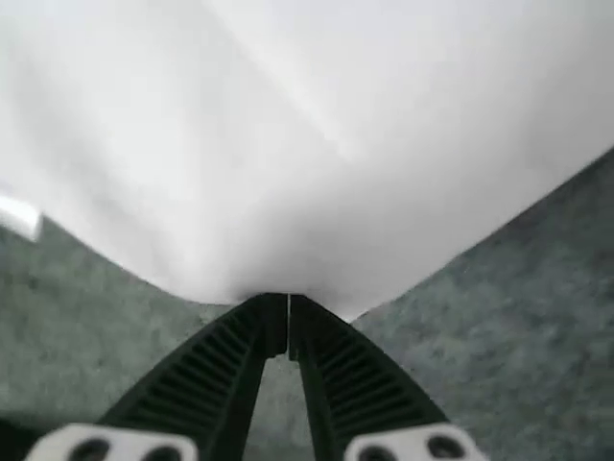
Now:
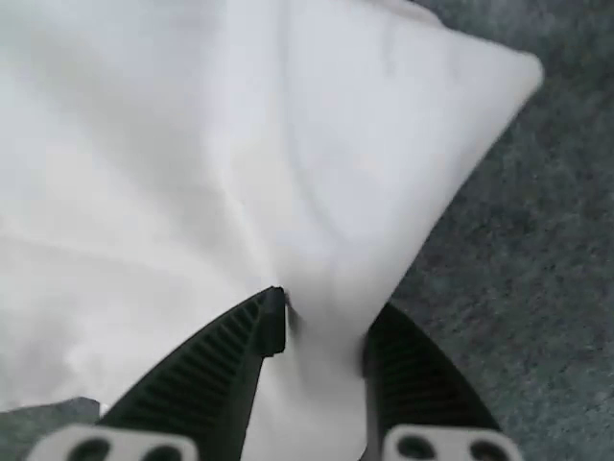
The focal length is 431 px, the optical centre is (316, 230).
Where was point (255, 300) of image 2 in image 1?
moved
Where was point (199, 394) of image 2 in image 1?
on the gripper
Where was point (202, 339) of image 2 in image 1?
on the gripper
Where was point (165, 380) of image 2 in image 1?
on the gripper
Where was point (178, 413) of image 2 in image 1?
on the gripper
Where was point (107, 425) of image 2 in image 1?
on the gripper
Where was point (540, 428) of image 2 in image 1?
out of view
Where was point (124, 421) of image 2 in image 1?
on the gripper
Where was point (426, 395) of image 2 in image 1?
on the gripper
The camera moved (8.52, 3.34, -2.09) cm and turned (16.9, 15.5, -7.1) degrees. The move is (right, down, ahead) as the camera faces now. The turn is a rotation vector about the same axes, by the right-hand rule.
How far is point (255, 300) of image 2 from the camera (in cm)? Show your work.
Match in image 1: it moved, so can't triangulate
Depth by eye ≈ 12.2 cm
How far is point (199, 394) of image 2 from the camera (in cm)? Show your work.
Match in image 1: it moves with the camera, so can't triangulate
Depth by eye ≈ 8.8 cm
